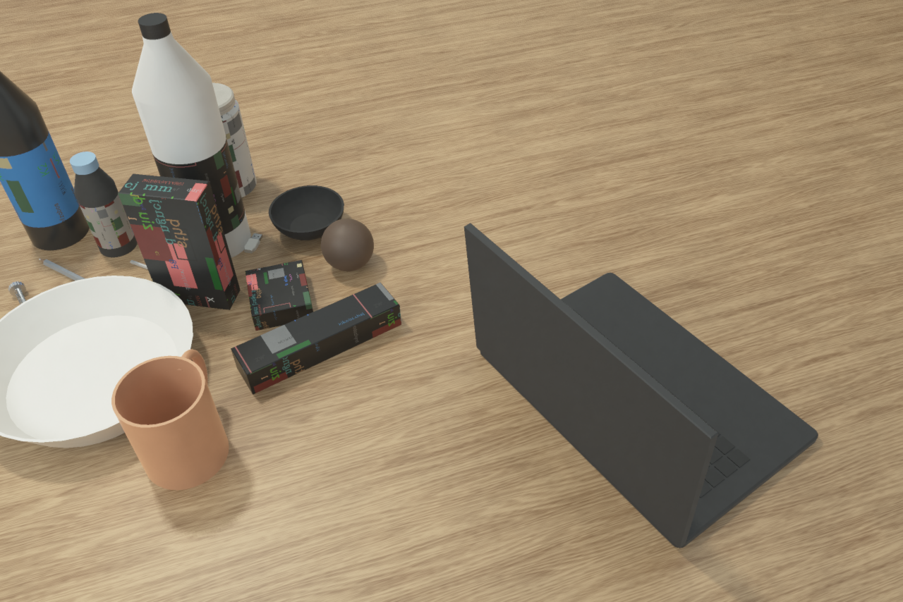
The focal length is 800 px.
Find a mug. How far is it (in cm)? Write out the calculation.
Position in the image: (179, 439)
Opposite edges: (150, 359), (189, 488)
Size in pixels = sqrt((189 - 150)^2 + (488 - 359)^2) = 135 px
Real size ≈ 13.4 cm
Depth = focal length * real size / size in pixels = 800 * 13.4 / 135 = 79.4 cm
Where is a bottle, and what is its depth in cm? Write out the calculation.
Position in the image: (101, 206)
Opposite edges: (80, 153), (121, 255)
Size in pixels = sqrt((121 - 80)^2 + (255 - 153)^2) = 110 px
Real size ≈ 14.3 cm
Depth = focal length * real size / size in pixels = 800 * 14.3 / 110 = 104.0 cm
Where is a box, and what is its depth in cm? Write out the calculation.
Position in the image: (316, 337)
Opposite edges: (240, 372), (394, 299)
Size in pixels = sqrt((394 - 240)^2 + (372 - 299)^2) = 170 px
Real size ≈ 19.3 cm
Depth = focal length * real size / size in pixels = 800 * 19.3 / 170 = 90.8 cm
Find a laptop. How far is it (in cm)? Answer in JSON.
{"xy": [626, 399], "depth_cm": 67.7}
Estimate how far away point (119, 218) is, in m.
1.02
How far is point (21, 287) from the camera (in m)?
0.99
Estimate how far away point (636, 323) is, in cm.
93.5
